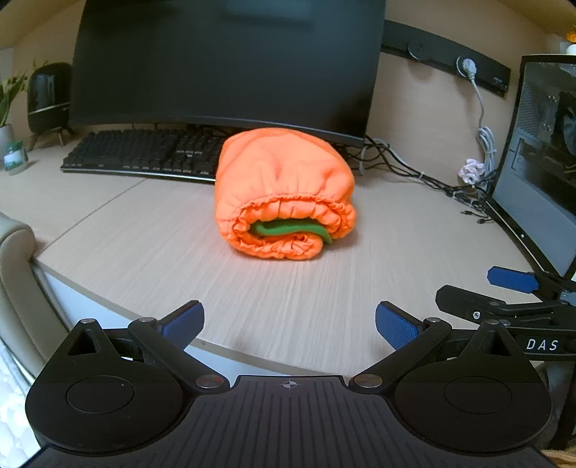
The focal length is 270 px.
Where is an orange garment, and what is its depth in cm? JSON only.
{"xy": [284, 180], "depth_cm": 26.6}
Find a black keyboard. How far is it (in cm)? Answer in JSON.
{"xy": [144, 155], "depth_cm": 43.6}
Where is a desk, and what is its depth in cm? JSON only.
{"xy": [144, 245], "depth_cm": 28.3}
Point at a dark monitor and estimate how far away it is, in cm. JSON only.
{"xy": [223, 61], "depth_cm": 39.4}
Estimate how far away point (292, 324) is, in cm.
22.8
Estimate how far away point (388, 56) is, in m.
0.497
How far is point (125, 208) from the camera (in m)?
0.342
